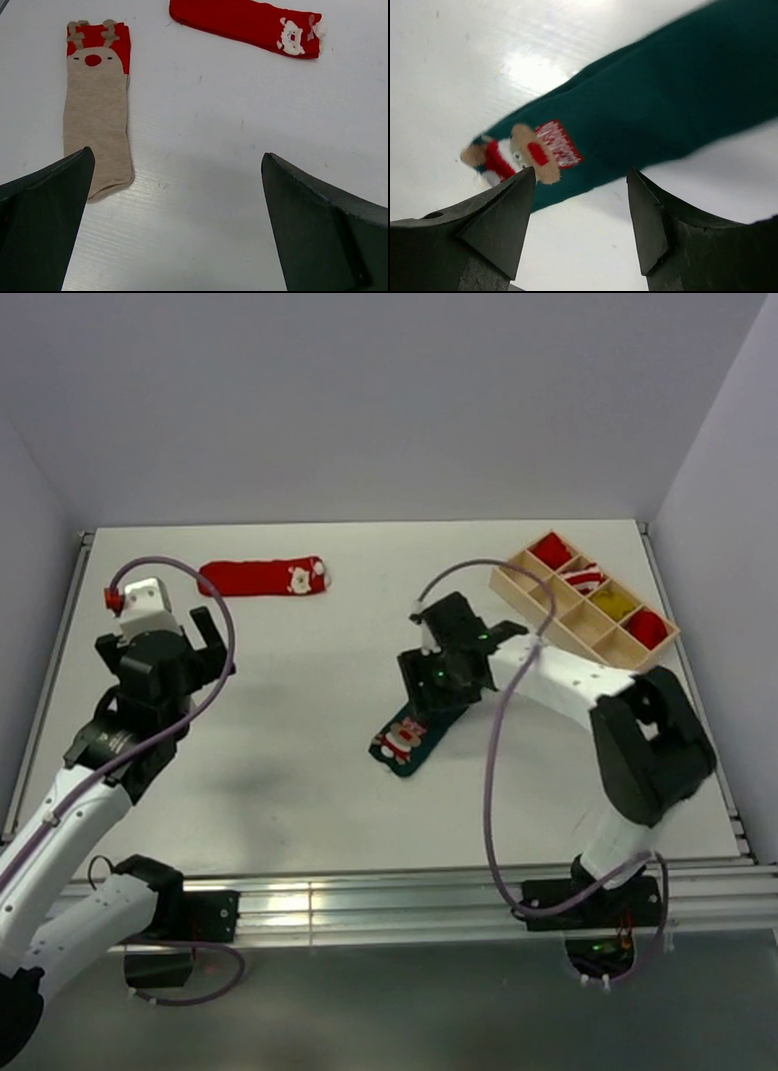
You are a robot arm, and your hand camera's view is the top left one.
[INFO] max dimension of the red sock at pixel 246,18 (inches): 9
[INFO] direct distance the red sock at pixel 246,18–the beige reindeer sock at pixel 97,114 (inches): 11
